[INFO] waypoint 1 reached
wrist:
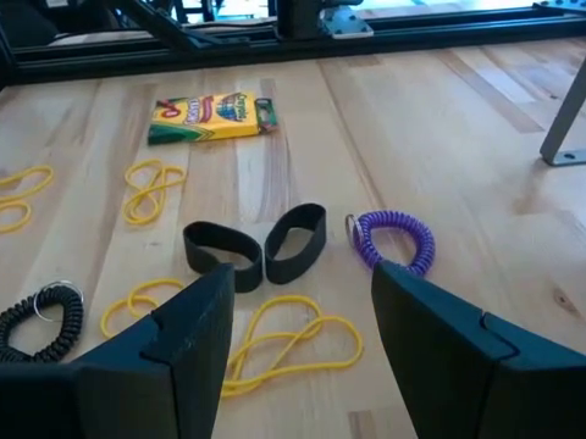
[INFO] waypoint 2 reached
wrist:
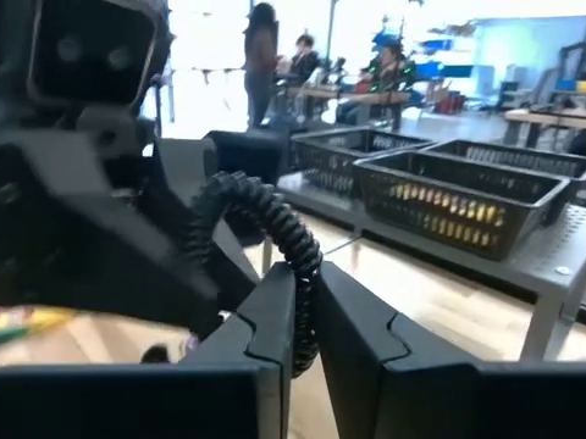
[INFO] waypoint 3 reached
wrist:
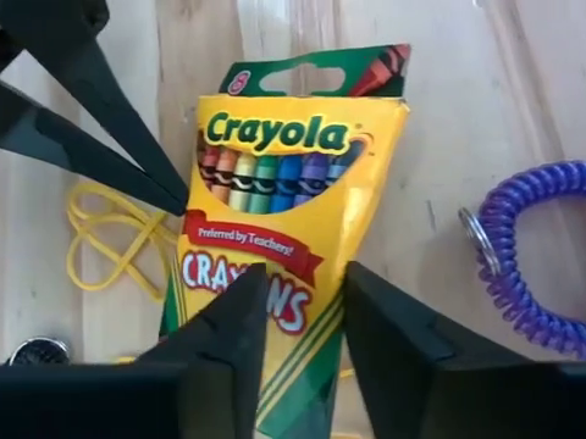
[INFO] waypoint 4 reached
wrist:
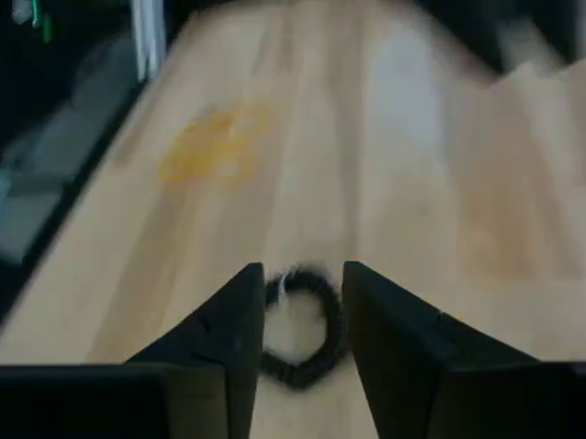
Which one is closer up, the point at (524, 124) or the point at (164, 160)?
The point at (524, 124)
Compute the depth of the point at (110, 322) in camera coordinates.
19.3 cm
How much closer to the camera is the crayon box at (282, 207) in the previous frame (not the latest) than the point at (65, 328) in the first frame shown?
9.7 cm
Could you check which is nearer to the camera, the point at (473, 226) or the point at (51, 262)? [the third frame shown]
The point at (473, 226)
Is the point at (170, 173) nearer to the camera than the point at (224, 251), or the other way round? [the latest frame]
The point at (224, 251)
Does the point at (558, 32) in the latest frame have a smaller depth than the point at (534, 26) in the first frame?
Yes
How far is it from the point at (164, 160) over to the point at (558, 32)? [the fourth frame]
22.3 cm
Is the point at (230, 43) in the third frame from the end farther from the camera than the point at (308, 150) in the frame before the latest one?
Yes
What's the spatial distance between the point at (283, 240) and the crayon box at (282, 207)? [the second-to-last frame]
0.9 cm
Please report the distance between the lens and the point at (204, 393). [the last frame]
4.6 cm
